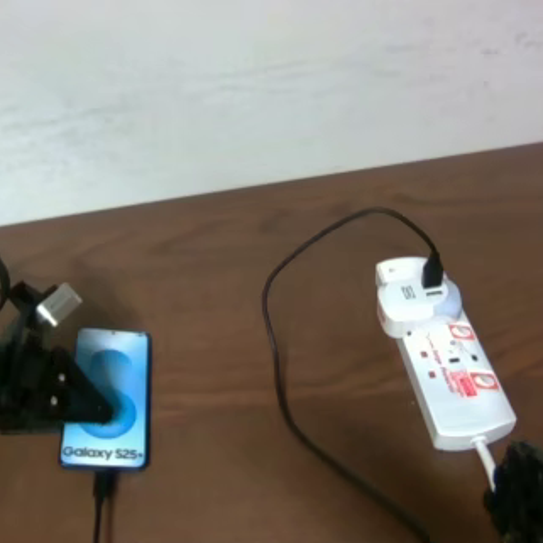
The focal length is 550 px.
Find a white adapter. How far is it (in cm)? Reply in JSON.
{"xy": [471, 420], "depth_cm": 42.3}
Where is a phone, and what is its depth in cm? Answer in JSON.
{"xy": [102, 445], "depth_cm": 48.6}
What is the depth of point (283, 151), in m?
0.702
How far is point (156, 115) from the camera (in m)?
0.665
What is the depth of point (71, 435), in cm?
49.3
